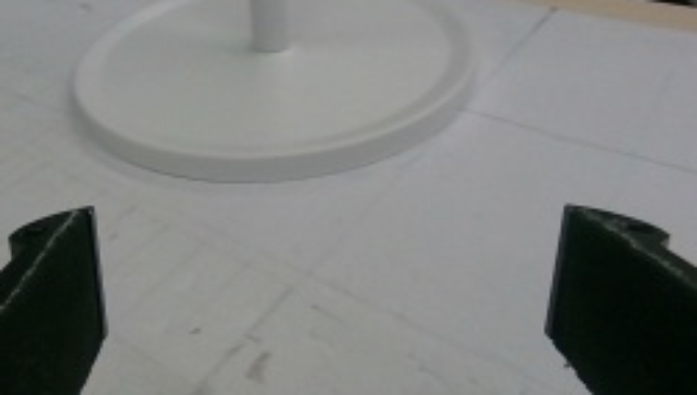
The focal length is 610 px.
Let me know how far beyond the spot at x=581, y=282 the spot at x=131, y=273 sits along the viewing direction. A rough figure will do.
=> Roughly 101 mm.
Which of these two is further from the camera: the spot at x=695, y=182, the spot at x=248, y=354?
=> The spot at x=695, y=182 is farther.
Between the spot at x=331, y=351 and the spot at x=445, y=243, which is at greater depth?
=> That would be the spot at x=445, y=243.
